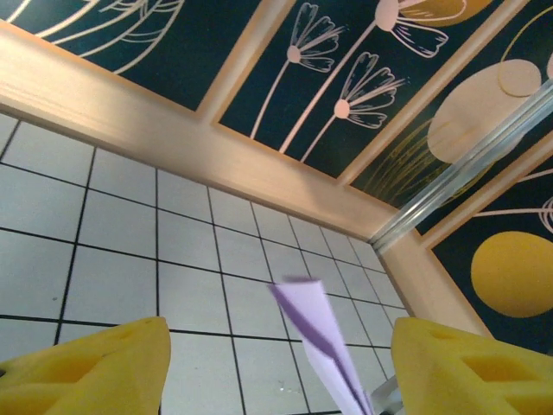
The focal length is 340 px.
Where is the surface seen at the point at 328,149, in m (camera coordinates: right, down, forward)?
(0.111, -0.125, 0.706)

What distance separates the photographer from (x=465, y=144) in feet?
2.657

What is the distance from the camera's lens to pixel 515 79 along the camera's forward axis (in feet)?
2.325

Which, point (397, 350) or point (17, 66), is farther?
point (17, 66)

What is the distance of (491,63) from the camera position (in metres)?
0.664

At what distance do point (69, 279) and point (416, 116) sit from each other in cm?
67.7

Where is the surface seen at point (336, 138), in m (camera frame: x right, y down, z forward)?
(0.125, -0.144, 0.694)

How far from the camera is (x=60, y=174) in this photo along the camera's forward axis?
45.6 cm

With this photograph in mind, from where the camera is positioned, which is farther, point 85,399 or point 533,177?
point 533,177

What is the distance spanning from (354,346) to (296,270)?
0.164 meters

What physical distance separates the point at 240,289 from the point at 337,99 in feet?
1.251

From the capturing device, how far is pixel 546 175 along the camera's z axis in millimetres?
720

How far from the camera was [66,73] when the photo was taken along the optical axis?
1.576 ft

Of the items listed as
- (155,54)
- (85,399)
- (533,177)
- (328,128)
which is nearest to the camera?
(85,399)

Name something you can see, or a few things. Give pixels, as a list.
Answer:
- paper plane [315,333]

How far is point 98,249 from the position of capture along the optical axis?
16.28 inches

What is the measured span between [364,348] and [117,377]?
0.601 meters

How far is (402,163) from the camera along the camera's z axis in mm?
798
